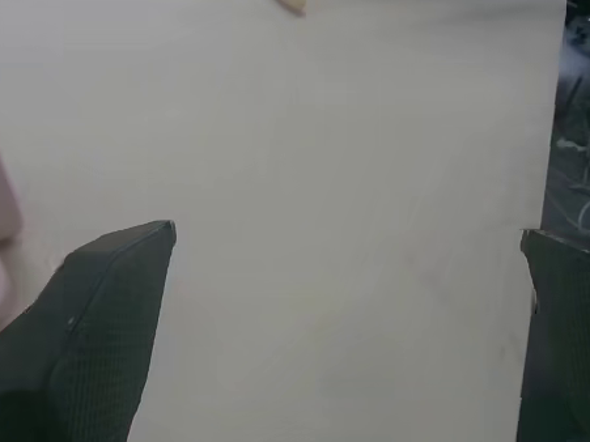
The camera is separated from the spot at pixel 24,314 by 2.6 inches.
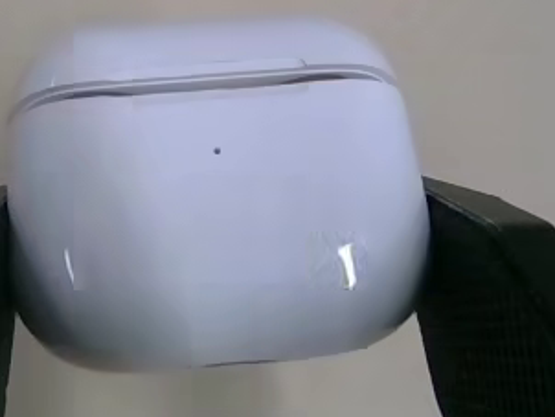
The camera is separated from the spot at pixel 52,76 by 3.2 inches.
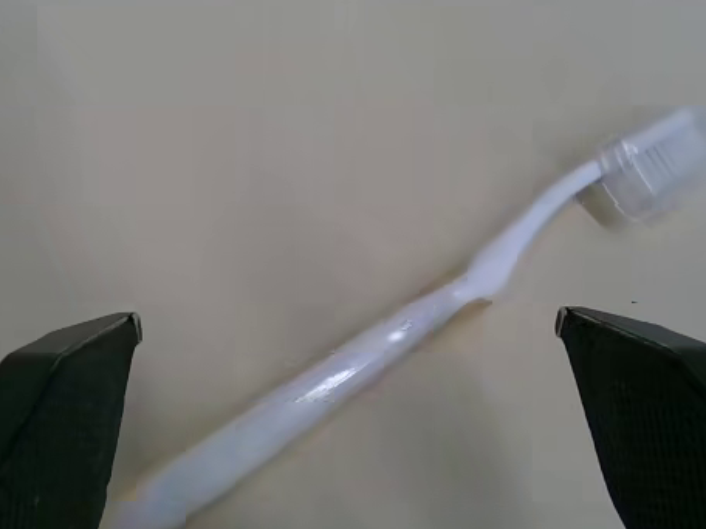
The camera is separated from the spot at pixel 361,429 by 5.2 inches.
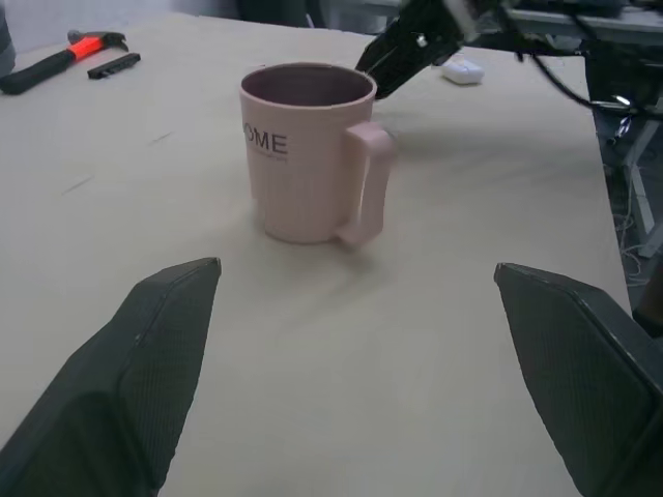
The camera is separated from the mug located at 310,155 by 8.7 inches.
